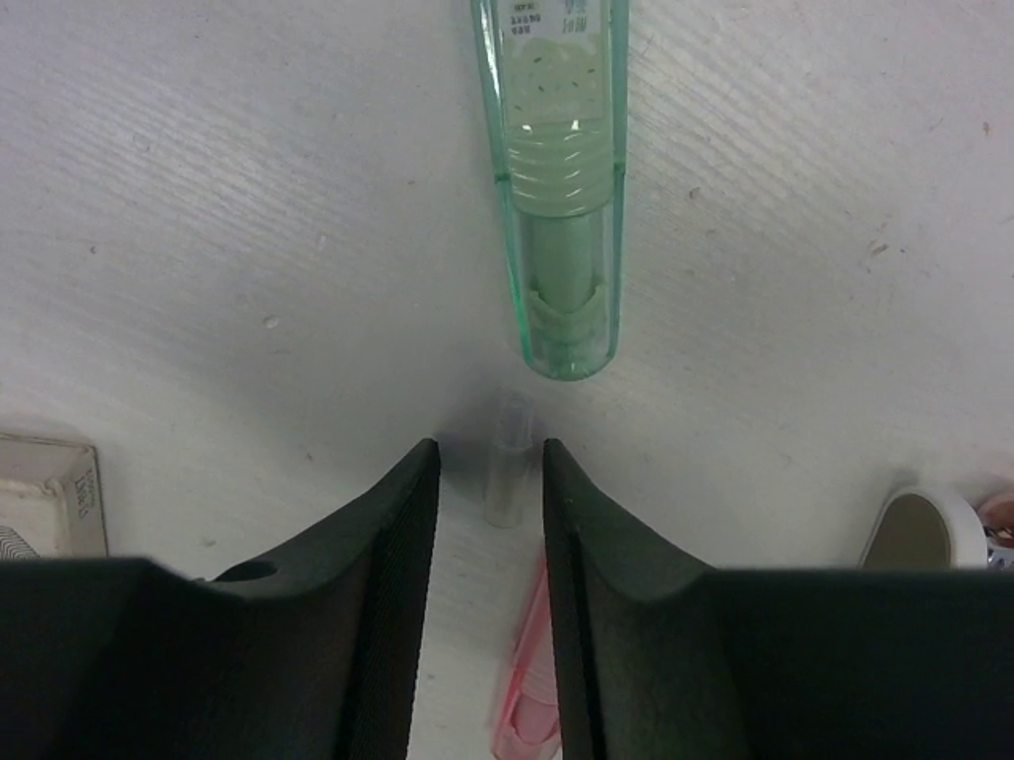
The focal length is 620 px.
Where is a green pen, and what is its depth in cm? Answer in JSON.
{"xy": [550, 54], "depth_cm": 10.3}
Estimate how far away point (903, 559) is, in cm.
15.2
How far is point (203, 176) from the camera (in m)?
0.123
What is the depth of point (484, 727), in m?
0.195
